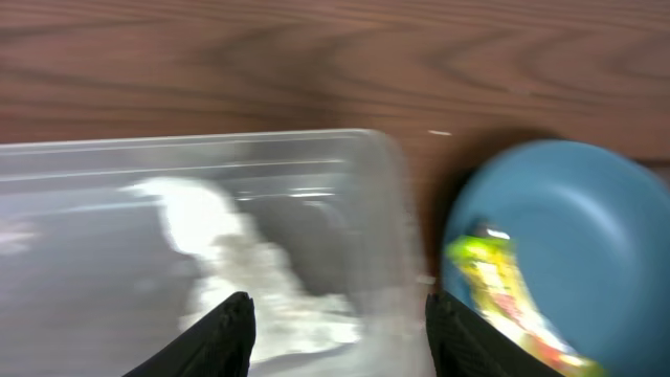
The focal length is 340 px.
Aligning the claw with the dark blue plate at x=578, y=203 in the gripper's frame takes 20.3 centimeters right and 6.4 centimeters down.
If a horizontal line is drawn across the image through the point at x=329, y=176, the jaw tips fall below it.
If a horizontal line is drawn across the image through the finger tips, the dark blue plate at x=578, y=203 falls above it.
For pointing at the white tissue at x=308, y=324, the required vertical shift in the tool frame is down.
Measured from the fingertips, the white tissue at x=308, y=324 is 11.9 centimeters away.
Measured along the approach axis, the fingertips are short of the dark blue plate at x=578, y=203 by 17.9 centimeters.
